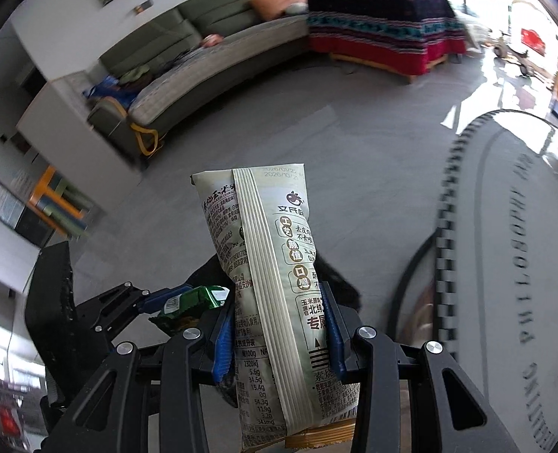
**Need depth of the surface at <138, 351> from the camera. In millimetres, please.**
It's 63 millimetres away.

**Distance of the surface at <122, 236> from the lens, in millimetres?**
Somewhere near 1040 millimetres.

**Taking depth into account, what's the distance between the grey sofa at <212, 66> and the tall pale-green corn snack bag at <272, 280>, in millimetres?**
Just about 1420 millimetres.

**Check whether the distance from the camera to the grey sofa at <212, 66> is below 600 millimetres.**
no

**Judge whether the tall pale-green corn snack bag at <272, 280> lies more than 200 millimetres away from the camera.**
no

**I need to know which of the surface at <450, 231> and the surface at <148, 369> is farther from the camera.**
It would be the surface at <450, 231>.

